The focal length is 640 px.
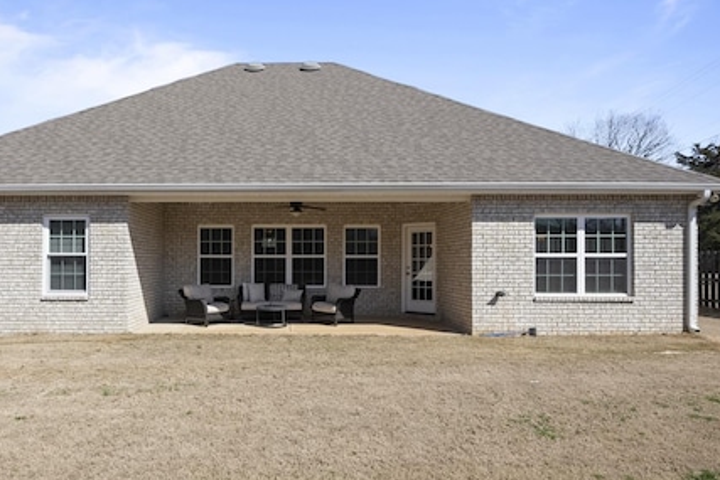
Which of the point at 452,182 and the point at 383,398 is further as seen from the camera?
the point at 452,182

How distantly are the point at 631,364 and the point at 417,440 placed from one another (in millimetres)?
5473

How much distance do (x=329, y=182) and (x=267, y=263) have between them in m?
4.26

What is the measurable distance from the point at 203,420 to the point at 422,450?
233 cm

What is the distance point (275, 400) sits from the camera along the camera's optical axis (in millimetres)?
7468

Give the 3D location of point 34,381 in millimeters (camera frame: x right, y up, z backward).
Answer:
(-4460, -1946, -8338)

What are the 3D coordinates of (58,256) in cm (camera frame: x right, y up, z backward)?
(-629, -35, -1277)

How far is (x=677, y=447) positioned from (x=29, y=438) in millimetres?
6040

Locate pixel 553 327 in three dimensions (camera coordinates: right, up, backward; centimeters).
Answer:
(386, -177, -1334)

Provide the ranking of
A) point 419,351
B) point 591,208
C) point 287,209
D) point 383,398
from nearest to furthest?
point 383,398
point 419,351
point 591,208
point 287,209

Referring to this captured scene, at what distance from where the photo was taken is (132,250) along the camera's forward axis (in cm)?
1307

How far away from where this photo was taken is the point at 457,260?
47.0 feet

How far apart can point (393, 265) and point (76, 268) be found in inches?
302

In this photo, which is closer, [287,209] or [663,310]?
[663,310]

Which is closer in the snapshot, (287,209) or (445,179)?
(445,179)

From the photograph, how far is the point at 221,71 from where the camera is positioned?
1897cm

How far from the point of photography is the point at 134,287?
13.3 m

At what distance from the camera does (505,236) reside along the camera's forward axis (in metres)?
13.3

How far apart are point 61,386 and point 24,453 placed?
2.82 m

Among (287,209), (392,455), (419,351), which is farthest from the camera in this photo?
(287,209)

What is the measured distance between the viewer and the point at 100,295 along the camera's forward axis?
12.8 m

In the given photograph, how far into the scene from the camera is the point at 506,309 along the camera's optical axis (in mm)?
13252

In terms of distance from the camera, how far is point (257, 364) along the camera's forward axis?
9710 millimetres
